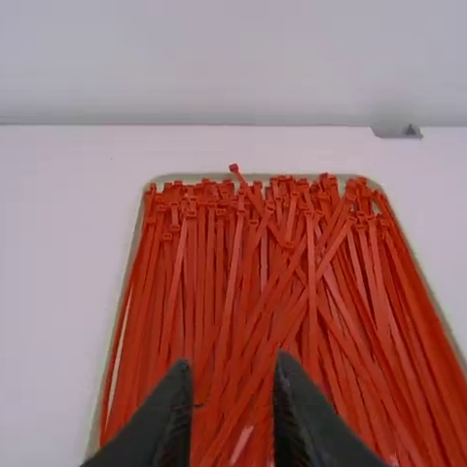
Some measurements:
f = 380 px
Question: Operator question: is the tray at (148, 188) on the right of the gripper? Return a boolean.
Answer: False

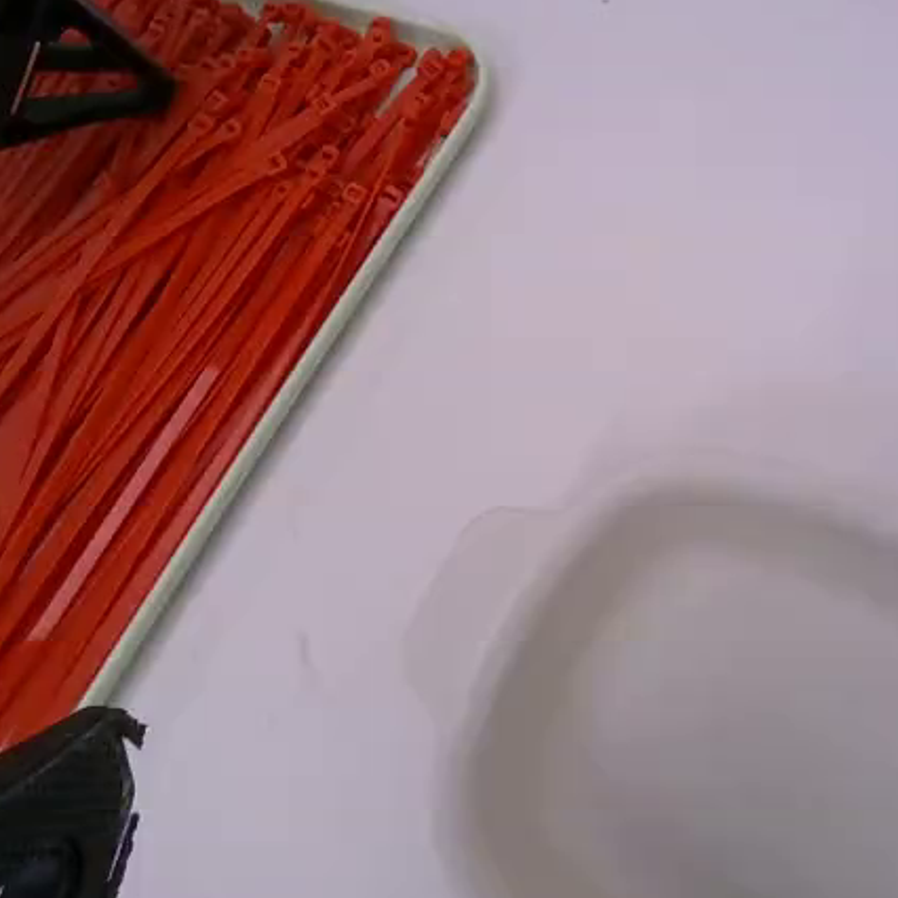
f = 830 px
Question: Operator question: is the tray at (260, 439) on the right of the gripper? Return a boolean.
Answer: False

